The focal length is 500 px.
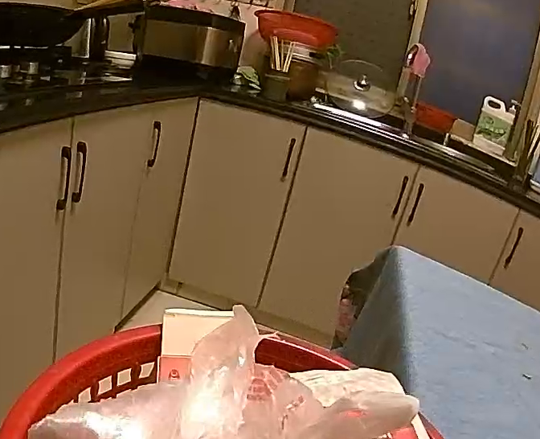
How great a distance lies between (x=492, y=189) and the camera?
1498 mm

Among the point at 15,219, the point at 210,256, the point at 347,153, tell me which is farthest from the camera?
the point at 210,256

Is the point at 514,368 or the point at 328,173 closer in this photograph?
the point at 514,368

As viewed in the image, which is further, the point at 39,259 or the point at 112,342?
the point at 39,259

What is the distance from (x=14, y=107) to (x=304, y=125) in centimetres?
101.6

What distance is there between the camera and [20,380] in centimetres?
91.4

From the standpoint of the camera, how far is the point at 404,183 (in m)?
1.548

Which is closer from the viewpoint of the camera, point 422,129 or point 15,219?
point 15,219

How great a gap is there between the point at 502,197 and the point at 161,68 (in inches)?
45.93

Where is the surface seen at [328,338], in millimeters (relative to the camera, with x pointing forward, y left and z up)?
(1746, -217, -419)

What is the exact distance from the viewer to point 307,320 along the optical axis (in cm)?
174.8

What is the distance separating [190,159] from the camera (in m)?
1.657

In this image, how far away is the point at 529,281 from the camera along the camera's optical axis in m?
1.534

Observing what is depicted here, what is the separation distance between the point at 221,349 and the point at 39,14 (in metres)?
1.008

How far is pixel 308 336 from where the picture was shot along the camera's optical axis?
176.1 cm

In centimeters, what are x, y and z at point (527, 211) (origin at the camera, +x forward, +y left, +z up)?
(148.7, -85.7, 8.0)

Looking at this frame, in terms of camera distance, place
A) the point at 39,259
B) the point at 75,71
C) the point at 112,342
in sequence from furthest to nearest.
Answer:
the point at 75,71 → the point at 39,259 → the point at 112,342

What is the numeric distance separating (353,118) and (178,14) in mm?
756

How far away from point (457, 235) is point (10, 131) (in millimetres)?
1340

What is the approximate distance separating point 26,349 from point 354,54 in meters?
1.760

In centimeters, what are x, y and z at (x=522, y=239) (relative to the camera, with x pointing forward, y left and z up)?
(150.8, -85.1, -1.2)

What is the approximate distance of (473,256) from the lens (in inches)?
61.33

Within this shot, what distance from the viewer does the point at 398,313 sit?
19.39 inches
